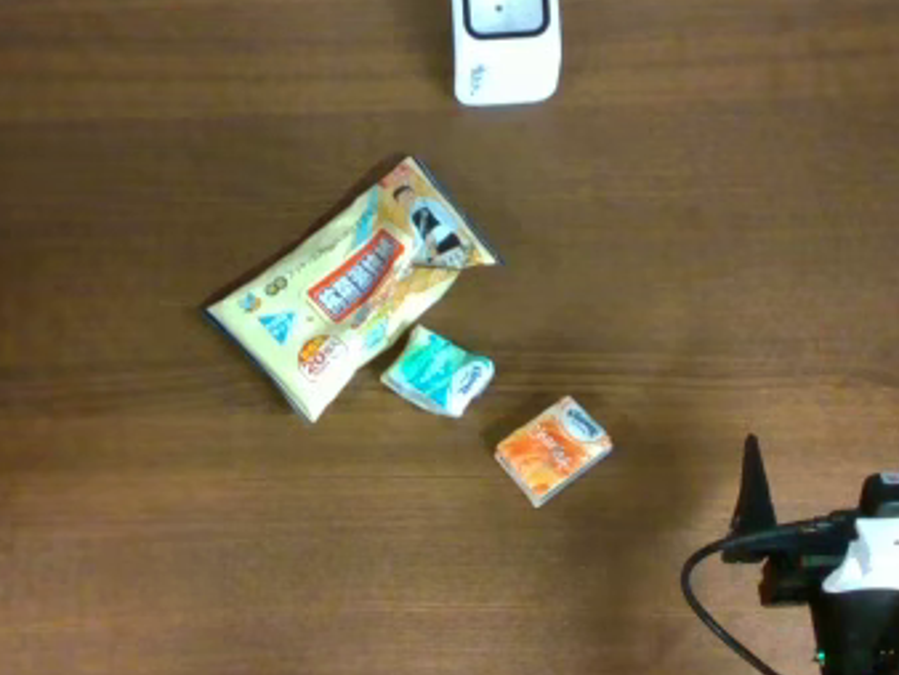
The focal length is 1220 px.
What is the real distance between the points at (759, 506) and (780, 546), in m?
0.026
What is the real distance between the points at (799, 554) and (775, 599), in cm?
5.5
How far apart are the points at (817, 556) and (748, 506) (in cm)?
4.8
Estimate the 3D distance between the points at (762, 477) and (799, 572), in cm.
6.6
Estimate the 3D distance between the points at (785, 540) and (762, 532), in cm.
1.4
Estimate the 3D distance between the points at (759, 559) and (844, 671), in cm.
8.3
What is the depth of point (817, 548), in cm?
70.2
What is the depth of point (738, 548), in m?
0.722
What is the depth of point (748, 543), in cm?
71.3
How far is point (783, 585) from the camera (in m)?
0.719
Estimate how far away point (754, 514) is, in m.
0.716
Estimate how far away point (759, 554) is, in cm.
73.0
